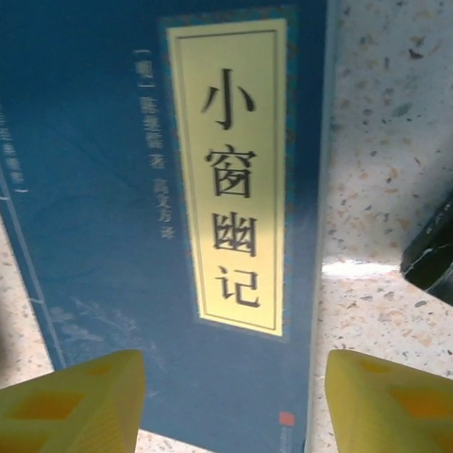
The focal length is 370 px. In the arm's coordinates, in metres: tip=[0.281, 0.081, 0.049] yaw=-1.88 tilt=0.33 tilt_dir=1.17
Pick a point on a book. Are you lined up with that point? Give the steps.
Book: pixel (106, 170)
Spot straight below the gripper: (264, 300)
Offset right in the picture ≈ -0.053 m
Offset up in the picture ≈ 0.040 m
Picture right, in the arm's axes = (cos(yaw), sin(yaw)) = (cos(-1.88), sin(-1.88)) = (-0.304, -0.953)
Picture up, in the arm's axes = (-sin(yaw), cos(yaw)) = (0.953, -0.304)
Move = offset right × picture right + offset up × picture up = -0.053 × (-0.304, -0.953) + 0.040 × (0.953, -0.304) = (0.054, 0.038) m
Target = tip + move = (0.281, 0.081) + (0.054, 0.038) = (0.335, 0.119) m
Distance to move = √(0.054² + 0.038²) = 0.066 m
Lined up (within 0.02 m)? 0.066 ≥ 0.02, so no
